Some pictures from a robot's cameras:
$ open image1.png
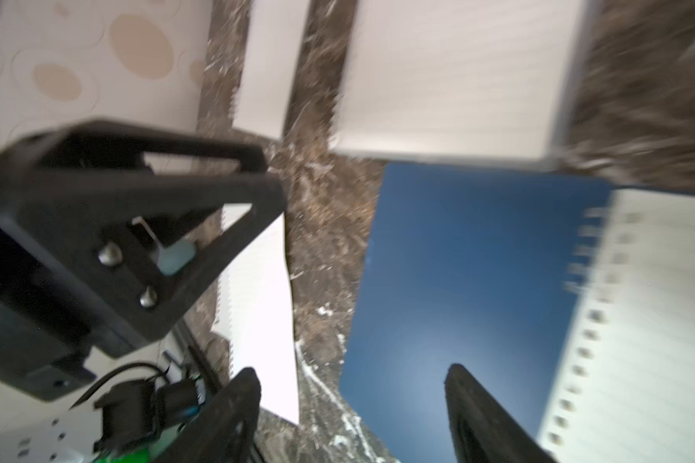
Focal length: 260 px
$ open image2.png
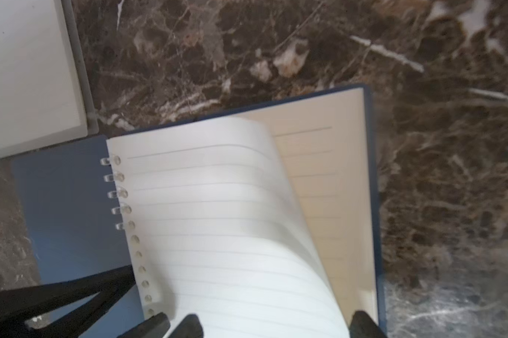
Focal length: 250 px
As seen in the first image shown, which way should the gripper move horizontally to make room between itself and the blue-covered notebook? left
